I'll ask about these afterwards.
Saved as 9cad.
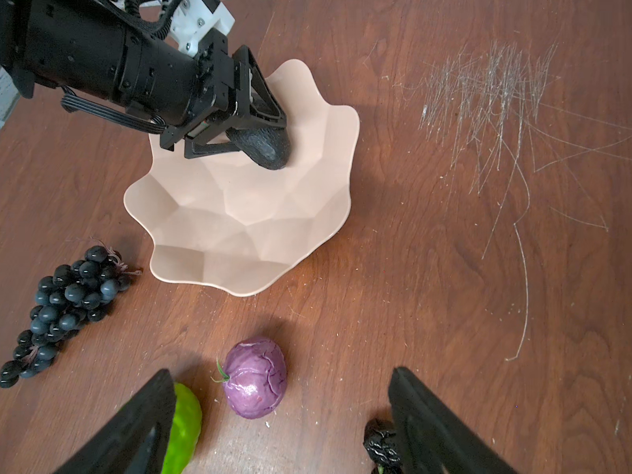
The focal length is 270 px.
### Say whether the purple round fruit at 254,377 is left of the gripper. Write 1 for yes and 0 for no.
1

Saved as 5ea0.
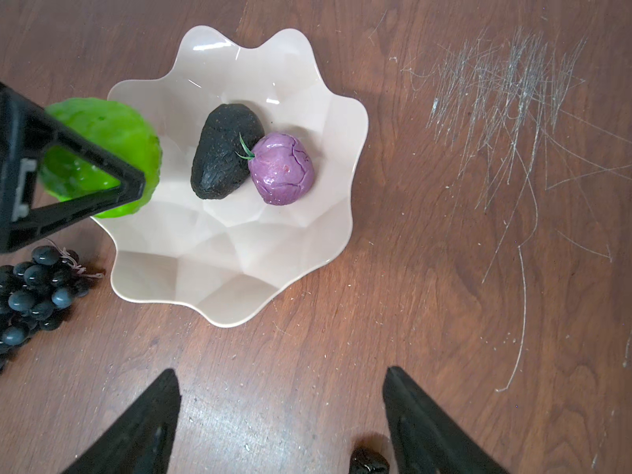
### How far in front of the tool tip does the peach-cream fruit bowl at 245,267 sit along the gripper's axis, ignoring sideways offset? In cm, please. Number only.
14.1

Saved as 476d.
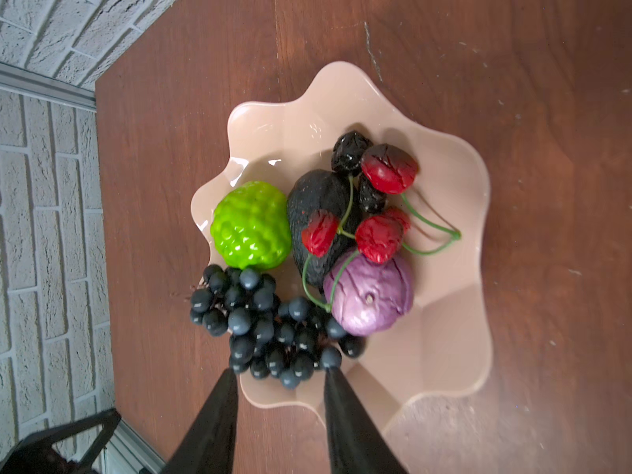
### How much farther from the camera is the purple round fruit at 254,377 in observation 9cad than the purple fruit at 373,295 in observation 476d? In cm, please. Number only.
5.2

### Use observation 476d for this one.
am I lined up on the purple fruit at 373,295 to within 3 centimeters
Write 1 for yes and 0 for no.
0

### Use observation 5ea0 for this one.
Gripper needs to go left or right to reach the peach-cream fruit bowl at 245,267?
left

